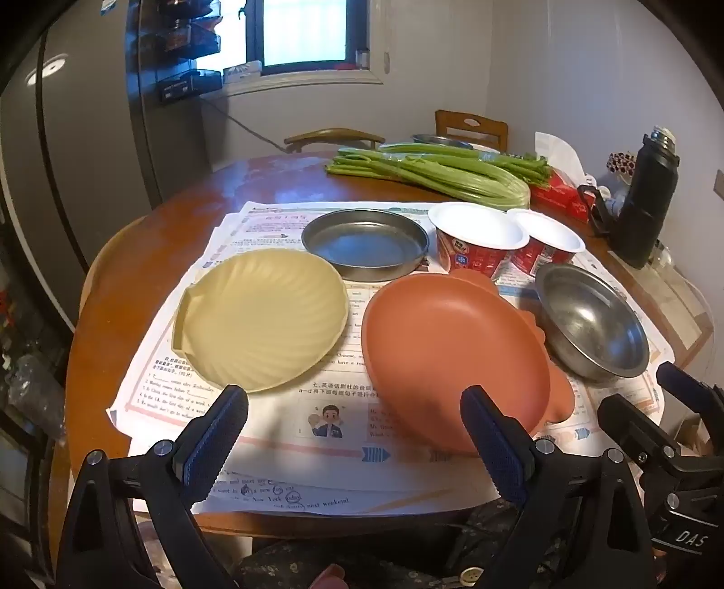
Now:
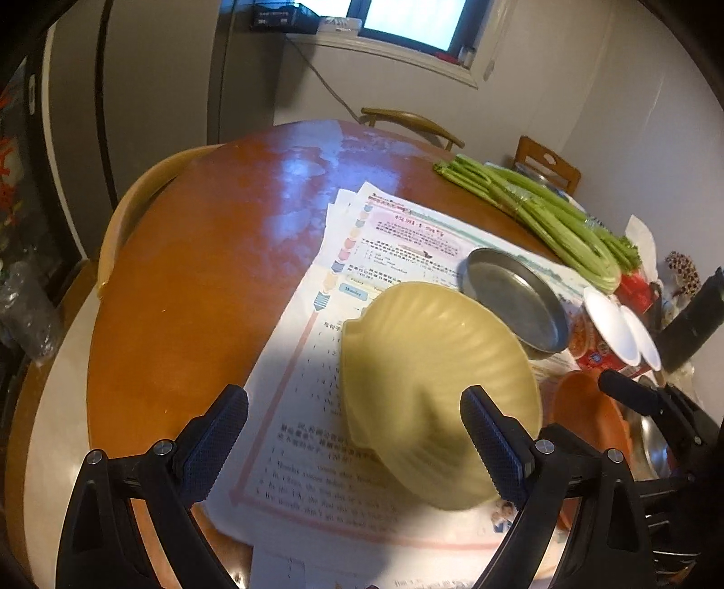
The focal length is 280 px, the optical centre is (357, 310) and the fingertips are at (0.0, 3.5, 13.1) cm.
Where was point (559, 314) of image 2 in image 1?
[421, 236]
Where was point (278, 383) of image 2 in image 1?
[157, 340]
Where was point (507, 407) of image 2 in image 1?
[317, 316]
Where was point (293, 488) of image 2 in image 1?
[156, 395]
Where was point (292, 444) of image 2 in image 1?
[160, 370]
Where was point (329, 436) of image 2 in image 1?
[181, 362]
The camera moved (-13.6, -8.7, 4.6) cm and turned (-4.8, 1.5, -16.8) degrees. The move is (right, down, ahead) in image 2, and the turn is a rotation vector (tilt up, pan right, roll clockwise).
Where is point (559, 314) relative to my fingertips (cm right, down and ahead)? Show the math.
In image 1: (421, 236)
Lens distortion: too large to triangulate
Depth ≈ 25.1 cm
Right of the camera ≈ 22.5 cm
Down from the camera ≈ 0.4 cm
From the fingertips = (right, down, depth) - fingertips = (22.5, 0.4, 25.1) - (0.0, 3.5, 13.1) = (22.5, -3.1, 12.0) cm
If I closed now, would that point be between the fingertips? no
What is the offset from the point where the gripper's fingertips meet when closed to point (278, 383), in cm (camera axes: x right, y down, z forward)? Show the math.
In image 1: (157, 340)
Lens distortion: too large to triangulate
Depth ≈ 15.4 cm
Right of the camera ≈ -4.6 cm
Down from the camera ≈ 4.2 cm
From the fingertips = (right, down, depth) - fingertips = (-4.6, 4.2, 15.4) - (0.0, 3.5, 13.1) = (-4.6, 0.7, 2.3) cm
If I closed now, would that point be between the fingertips? no
